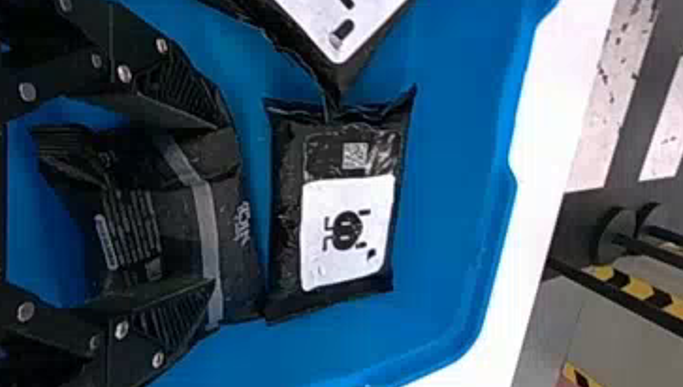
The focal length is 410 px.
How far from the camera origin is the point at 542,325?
81.32 inches

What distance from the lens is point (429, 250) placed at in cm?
25.3

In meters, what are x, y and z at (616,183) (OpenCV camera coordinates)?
(1.362, -0.051, 1.980)

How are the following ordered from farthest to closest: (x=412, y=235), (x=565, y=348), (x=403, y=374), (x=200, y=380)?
(x=565, y=348) > (x=412, y=235) > (x=403, y=374) > (x=200, y=380)

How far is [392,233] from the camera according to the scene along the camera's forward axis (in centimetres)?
24.7

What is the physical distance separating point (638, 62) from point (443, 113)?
200.3 cm

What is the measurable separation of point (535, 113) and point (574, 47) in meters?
0.062

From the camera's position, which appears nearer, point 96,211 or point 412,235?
point 96,211

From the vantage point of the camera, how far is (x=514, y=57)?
0.200m

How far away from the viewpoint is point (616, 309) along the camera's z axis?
205.9cm

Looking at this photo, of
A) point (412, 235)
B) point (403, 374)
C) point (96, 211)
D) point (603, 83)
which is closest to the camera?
point (96, 211)

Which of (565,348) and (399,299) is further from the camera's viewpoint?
(565,348)

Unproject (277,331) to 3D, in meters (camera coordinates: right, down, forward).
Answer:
(-0.037, 0.079, 0.232)

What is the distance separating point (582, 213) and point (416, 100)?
78.84 inches

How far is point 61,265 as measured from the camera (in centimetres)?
18.6

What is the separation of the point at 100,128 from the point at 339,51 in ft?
0.369

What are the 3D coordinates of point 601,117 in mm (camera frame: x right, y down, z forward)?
(1115, -328, 1722)

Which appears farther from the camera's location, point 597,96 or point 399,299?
point 597,96

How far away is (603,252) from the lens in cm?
207.9

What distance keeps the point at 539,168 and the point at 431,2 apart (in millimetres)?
193

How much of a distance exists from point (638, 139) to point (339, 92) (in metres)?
2.283

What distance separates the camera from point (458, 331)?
248 millimetres

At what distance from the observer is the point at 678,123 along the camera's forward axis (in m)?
2.090
